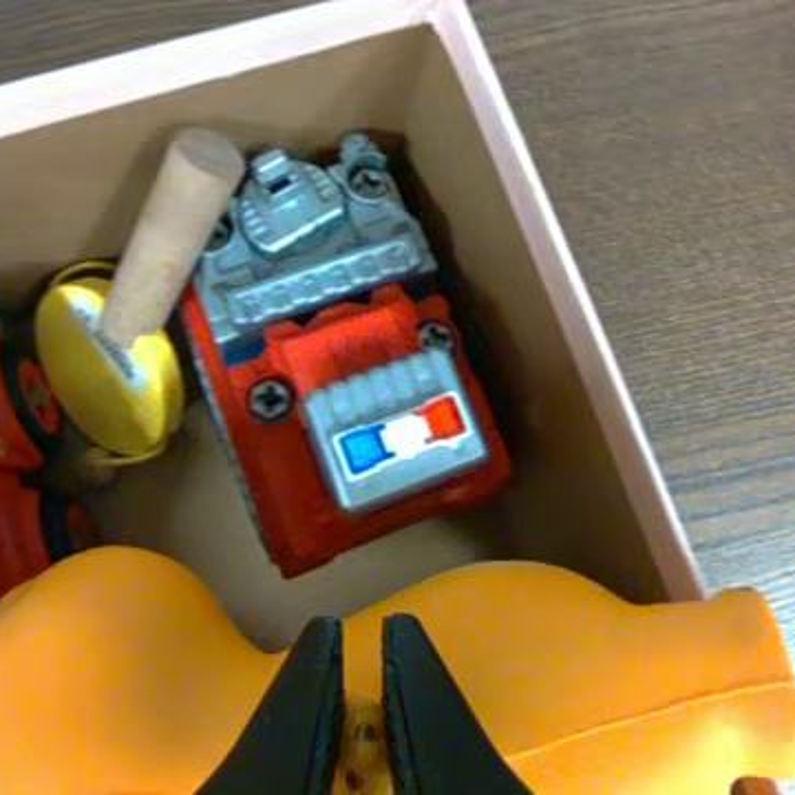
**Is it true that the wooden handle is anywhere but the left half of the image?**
no

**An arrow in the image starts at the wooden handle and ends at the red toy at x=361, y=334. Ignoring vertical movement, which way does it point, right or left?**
right

